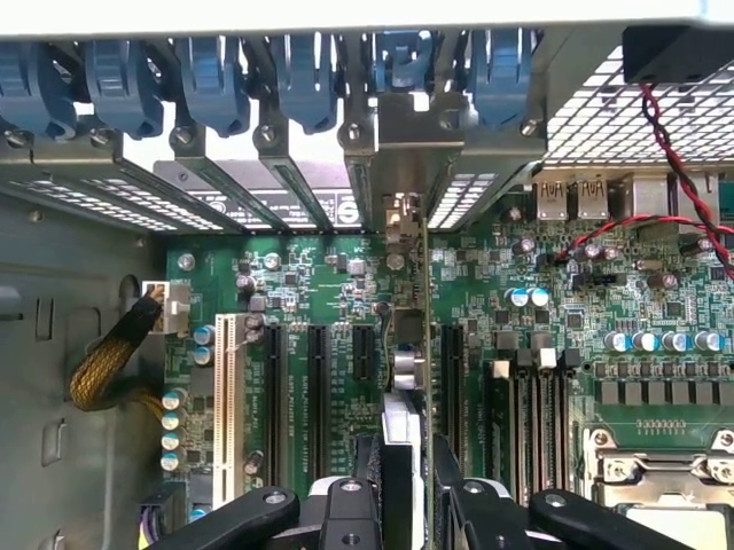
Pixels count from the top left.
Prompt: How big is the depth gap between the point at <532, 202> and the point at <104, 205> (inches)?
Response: ~1.9 inches

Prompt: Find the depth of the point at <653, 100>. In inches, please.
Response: ~3.7 inches

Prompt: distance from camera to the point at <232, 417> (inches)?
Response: ~7.9 inches

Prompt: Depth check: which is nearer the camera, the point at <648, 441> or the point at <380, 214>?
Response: the point at <380, 214>

